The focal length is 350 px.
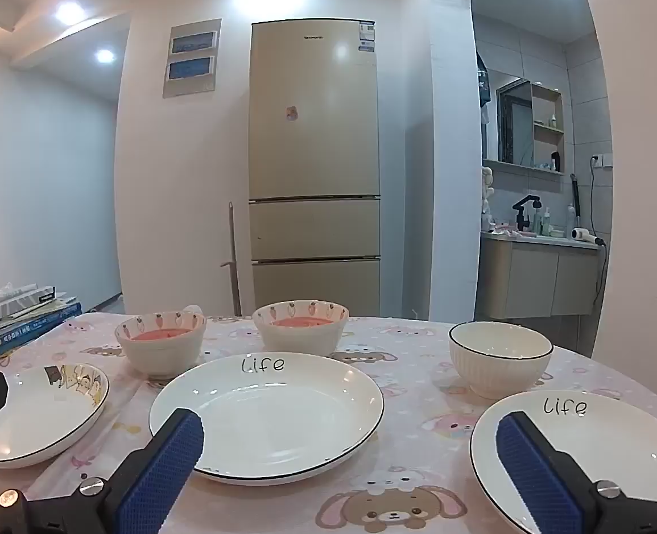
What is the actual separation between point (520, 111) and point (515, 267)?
105.9cm

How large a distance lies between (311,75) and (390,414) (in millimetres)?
1335

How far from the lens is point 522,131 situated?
1.80m

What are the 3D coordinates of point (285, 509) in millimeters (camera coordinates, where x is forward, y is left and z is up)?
(186, 30, -155)

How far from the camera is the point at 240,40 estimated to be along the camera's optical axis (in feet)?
5.45

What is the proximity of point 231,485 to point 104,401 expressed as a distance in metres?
0.16

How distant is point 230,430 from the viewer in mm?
269

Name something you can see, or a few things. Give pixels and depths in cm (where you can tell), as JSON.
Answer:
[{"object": "plain white ribbed bowl", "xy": [499, 356]}, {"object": "beige refrigerator", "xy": [313, 158], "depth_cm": 132.1}]

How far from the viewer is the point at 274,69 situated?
1.25m

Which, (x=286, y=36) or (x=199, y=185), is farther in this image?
(x=199, y=185)

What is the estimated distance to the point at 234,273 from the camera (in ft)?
5.22

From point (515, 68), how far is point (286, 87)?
153.8 centimetres

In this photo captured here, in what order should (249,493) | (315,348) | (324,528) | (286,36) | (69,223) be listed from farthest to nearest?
(69,223) > (286,36) > (315,348) > (249,493) > (324,528)

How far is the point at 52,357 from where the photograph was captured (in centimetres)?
40.7

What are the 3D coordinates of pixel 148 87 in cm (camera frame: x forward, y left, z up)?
(167.1, 105.5, 108.5)

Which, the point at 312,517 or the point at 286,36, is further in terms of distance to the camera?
the point at 286,36

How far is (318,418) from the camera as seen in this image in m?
0.29

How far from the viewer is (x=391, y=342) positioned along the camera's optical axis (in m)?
0.49
